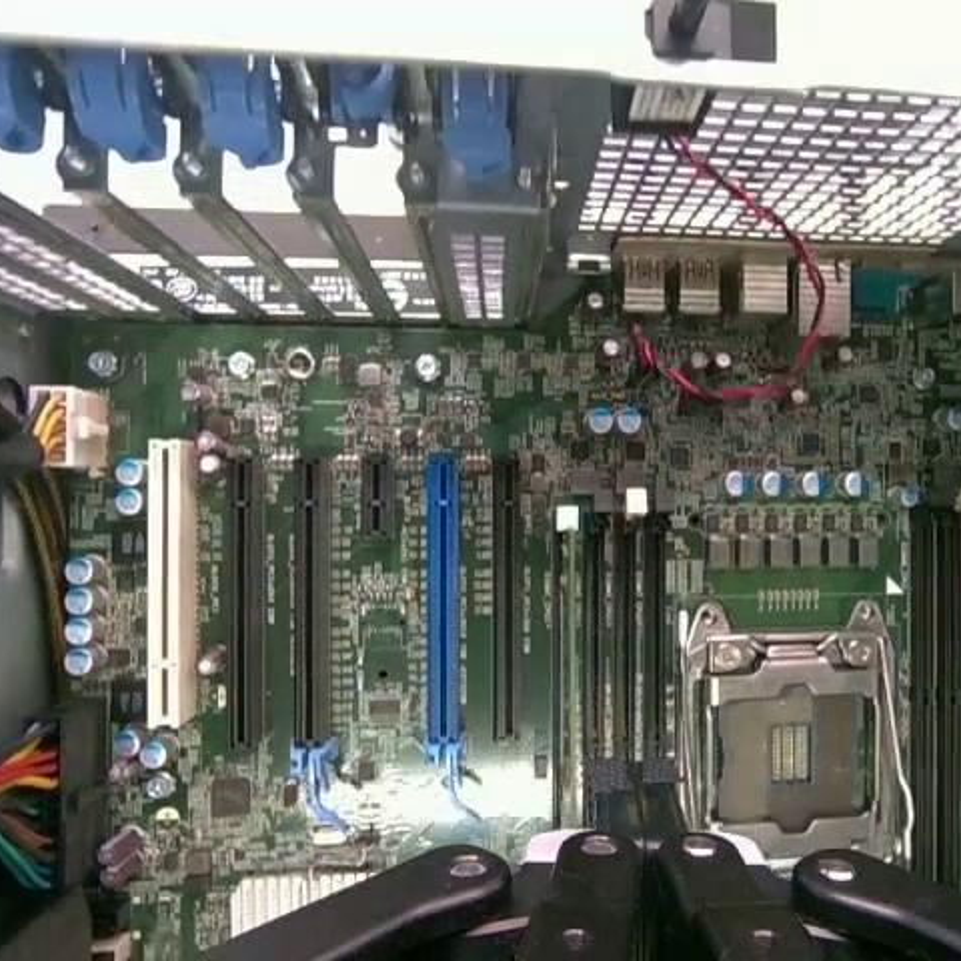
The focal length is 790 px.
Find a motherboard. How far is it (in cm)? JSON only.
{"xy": [481, 569], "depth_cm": 25.8}
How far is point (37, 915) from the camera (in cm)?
20.2
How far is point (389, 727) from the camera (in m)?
0.254
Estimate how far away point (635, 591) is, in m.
0.262
